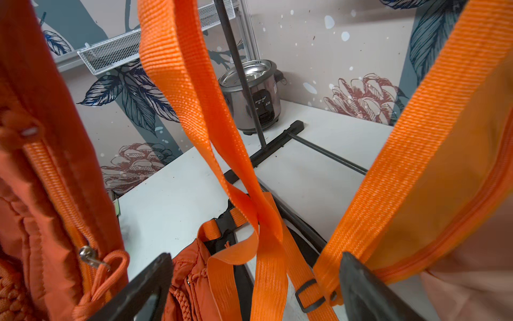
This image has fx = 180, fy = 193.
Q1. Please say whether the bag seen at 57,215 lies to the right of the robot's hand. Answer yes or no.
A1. no

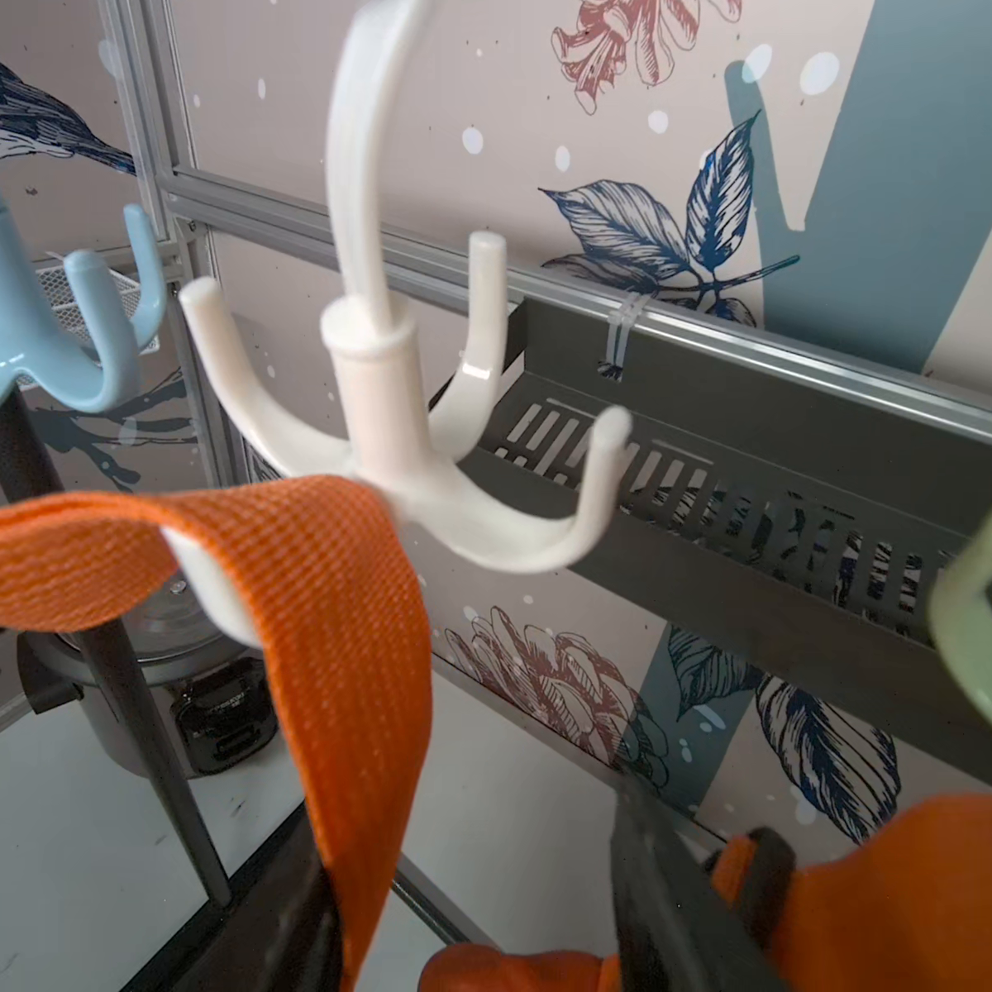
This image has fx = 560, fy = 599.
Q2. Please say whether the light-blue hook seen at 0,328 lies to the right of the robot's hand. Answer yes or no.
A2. no

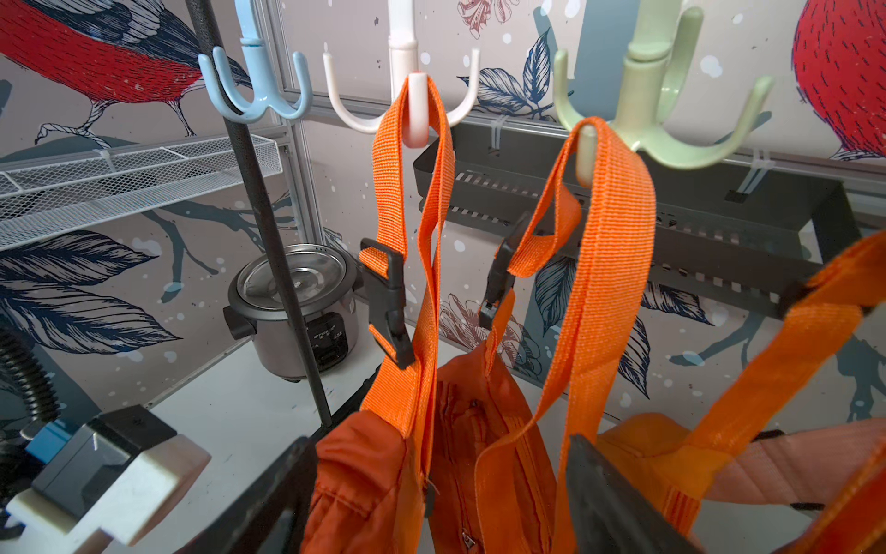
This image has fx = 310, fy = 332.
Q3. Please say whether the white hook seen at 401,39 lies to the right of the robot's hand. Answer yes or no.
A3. no

